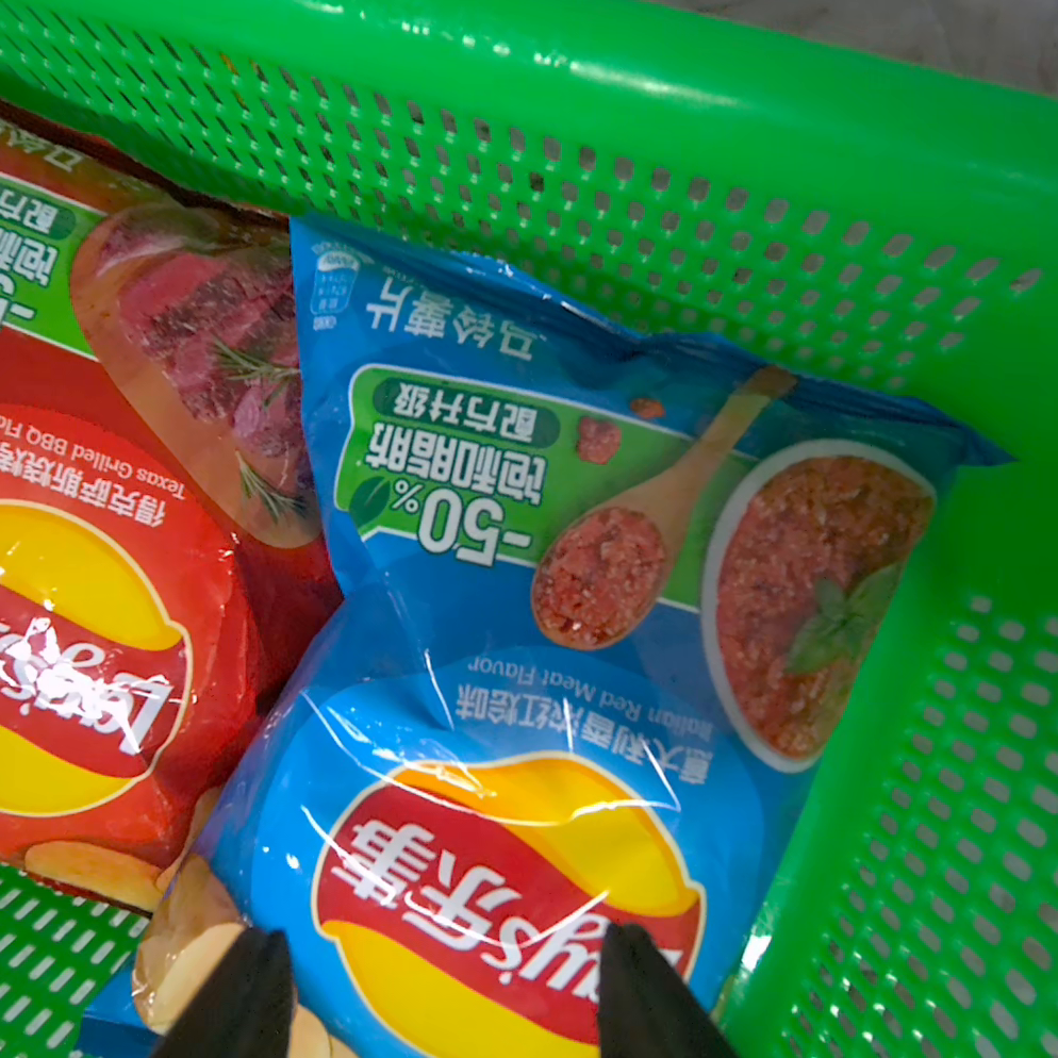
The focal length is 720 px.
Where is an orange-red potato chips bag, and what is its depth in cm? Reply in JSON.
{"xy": [80, 595], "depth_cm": 17.4}
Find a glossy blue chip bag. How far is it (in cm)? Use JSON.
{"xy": [626, 524], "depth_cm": 14.5}
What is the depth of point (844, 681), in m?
0.155
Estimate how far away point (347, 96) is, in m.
0.151
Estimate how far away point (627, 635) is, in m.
0.143
